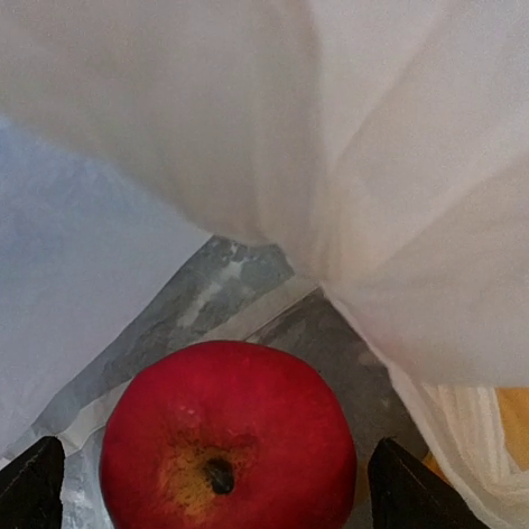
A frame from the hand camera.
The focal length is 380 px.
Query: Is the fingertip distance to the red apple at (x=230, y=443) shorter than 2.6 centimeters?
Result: Yes
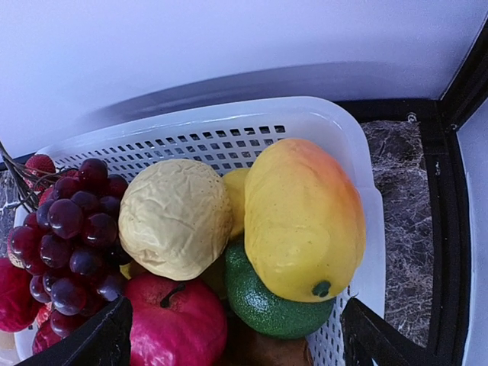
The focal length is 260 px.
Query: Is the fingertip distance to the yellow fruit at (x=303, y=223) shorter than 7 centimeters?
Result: Yes
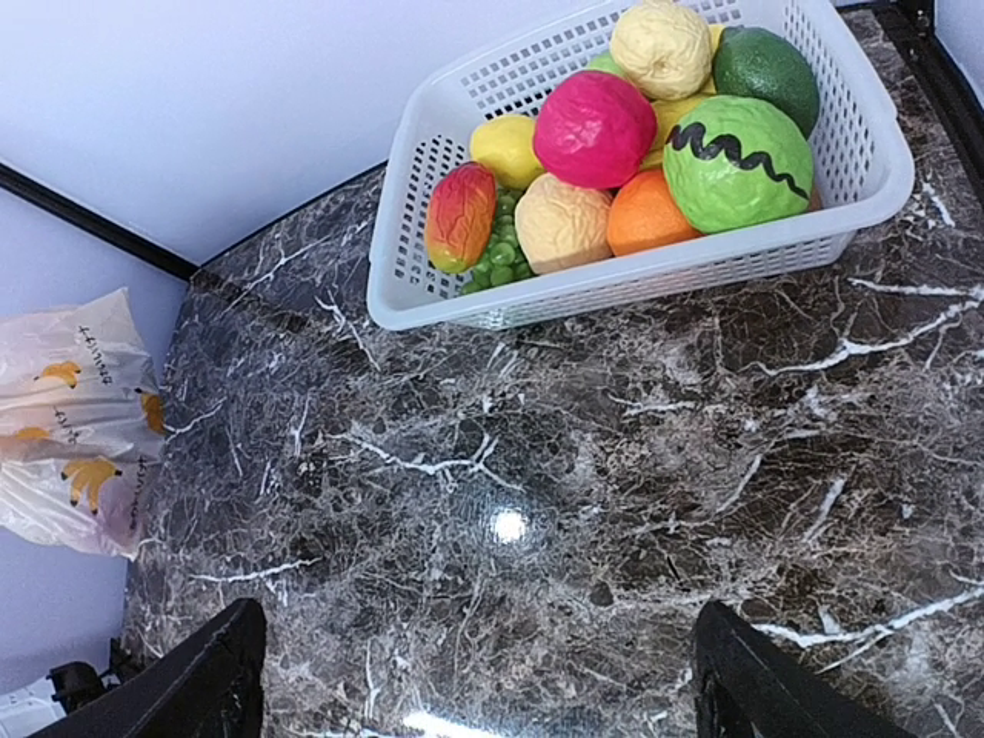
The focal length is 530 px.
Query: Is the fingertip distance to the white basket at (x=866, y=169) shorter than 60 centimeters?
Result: Yes
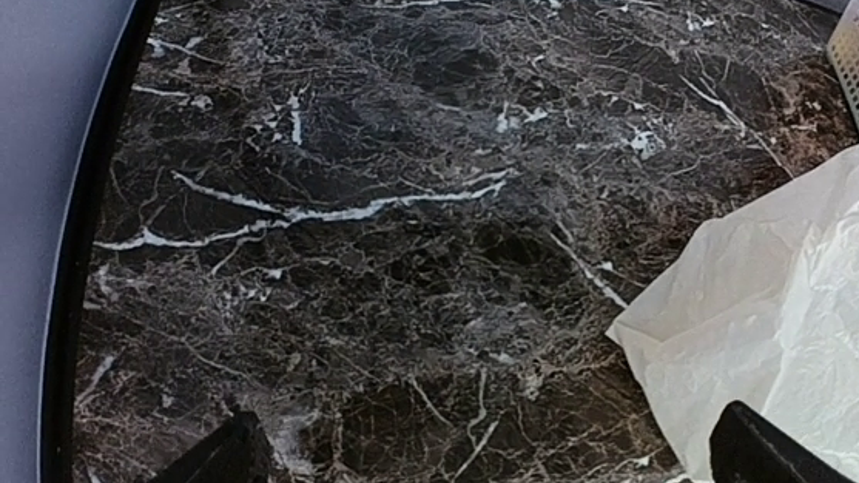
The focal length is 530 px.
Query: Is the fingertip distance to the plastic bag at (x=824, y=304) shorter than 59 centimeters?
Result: Yes
